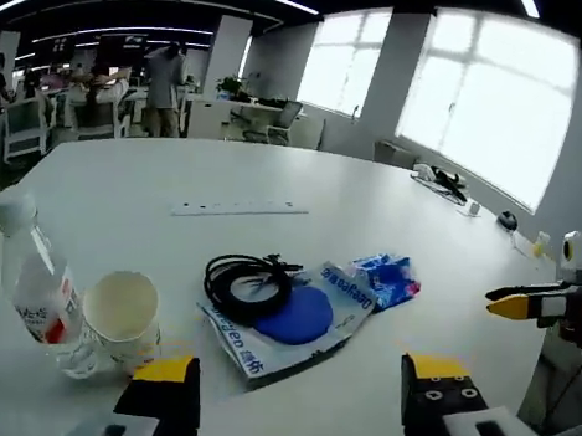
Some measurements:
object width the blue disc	55 mm.
